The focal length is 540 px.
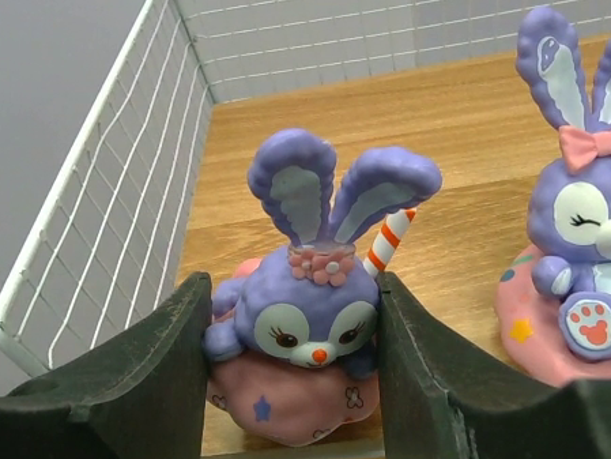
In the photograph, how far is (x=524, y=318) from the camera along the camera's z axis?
14.1cm

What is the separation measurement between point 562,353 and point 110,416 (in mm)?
110

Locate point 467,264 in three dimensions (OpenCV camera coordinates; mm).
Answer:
(55, 12, 181)

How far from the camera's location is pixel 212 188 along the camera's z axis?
0.24 m

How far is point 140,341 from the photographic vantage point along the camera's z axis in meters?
0.10

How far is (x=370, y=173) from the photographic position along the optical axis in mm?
105

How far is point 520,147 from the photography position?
21.6 cm

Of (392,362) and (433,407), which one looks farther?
(392,362)

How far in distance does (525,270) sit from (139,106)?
0.15 metres

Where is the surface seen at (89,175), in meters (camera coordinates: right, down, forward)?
(-0.065, -0.017, 0.162)

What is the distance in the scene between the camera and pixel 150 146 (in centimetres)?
20.9

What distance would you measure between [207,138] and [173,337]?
0.595 ft

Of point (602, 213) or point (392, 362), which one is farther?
point (602, 213)

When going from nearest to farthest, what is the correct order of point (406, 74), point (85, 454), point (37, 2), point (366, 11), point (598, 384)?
point (598, 384) → point (85, 454) → point (406, 74) → point (37, 2) → point (366, 11)

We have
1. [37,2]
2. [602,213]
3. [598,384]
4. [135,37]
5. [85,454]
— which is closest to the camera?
[598,384]

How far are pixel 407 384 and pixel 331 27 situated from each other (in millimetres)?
591

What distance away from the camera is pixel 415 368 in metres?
0.09

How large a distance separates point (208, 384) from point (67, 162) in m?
0.07

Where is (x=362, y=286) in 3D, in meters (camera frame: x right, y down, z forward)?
(0.013, 0.013, 0.122)

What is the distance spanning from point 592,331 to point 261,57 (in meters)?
0.21

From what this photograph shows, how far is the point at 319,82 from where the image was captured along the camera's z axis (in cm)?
28.3

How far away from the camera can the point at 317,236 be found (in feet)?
0.39

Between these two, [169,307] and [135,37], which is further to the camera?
[135,37]
